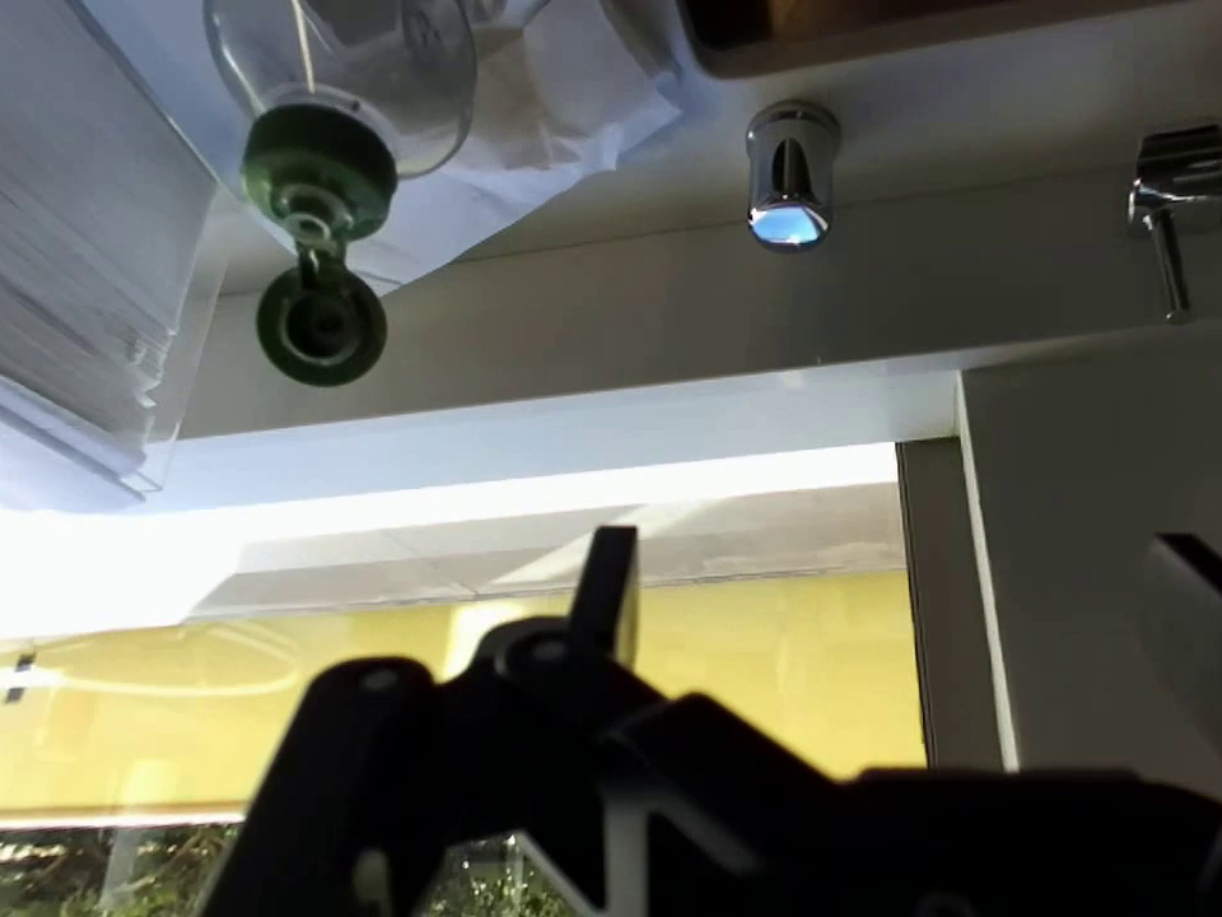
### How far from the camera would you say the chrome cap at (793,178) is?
439 mm

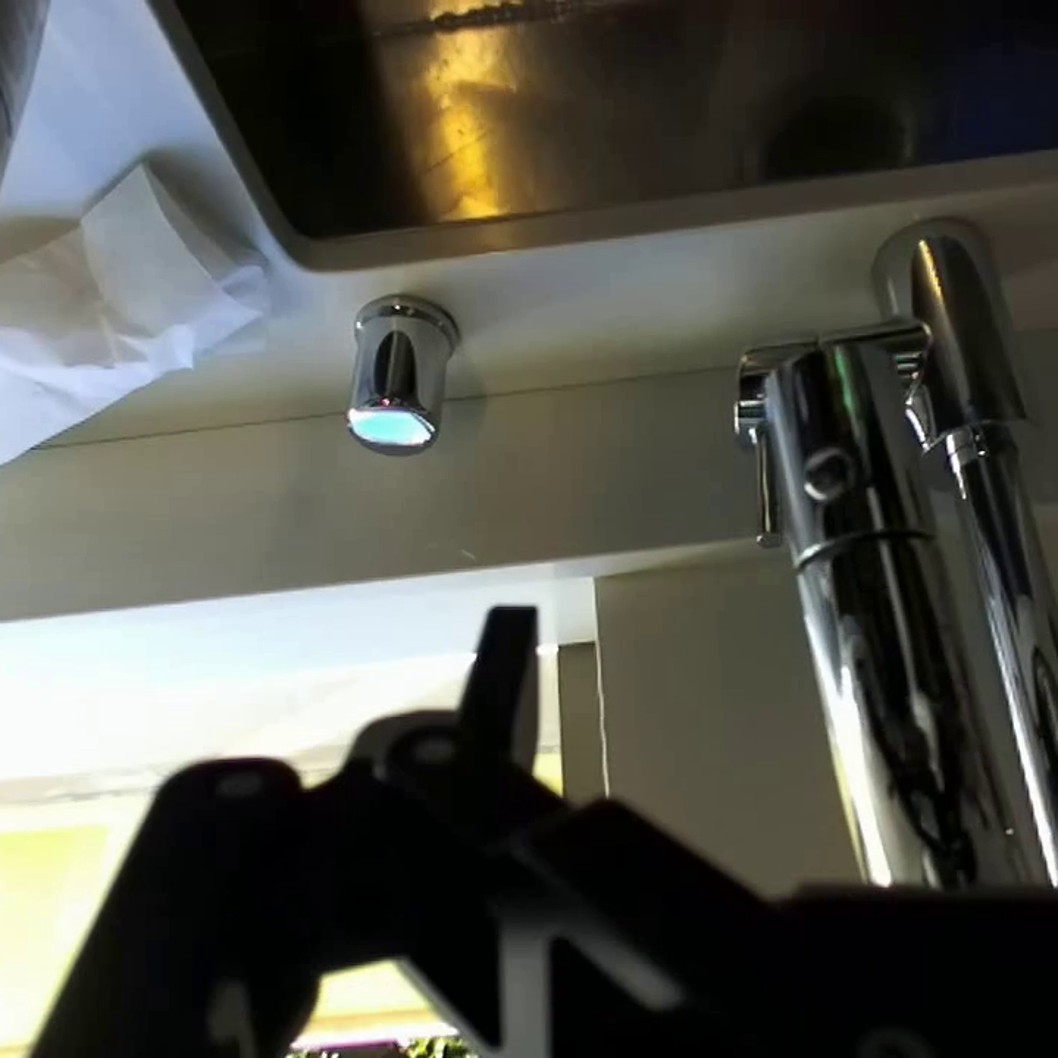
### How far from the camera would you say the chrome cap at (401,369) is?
478 mm

